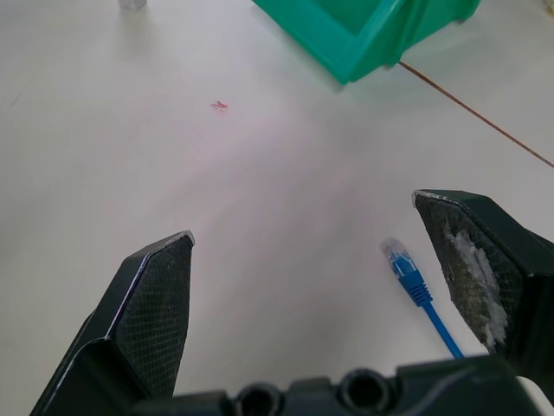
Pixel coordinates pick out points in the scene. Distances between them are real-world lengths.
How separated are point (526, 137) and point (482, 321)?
240 mm

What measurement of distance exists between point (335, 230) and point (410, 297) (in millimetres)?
59

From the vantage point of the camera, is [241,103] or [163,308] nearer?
[163,308]

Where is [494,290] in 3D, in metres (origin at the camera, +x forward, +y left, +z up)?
(0.066, -0.044, -0.016)

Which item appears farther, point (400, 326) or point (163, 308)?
point (400, 326)

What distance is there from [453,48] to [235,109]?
0.183m

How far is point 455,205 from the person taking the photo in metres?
0.076

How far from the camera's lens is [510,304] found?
62 mm

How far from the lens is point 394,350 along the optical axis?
0.189m

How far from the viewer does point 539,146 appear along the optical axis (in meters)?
0.248

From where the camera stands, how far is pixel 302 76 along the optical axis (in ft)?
0.891

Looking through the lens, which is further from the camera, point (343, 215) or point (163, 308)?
point (343, 215)

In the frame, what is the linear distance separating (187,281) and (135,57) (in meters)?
0.232

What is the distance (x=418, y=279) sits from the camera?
0.195 metres

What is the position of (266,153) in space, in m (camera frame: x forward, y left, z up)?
(0.238, 0.004, 0.038)

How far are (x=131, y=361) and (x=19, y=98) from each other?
0.246 metres

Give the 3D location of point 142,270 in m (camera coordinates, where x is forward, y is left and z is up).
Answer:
(0.073, 0.028, -0.013)

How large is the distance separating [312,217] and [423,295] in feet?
0.261

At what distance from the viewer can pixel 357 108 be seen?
0.257m

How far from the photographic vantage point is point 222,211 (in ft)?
0.708

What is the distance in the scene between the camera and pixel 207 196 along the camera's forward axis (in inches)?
8.63
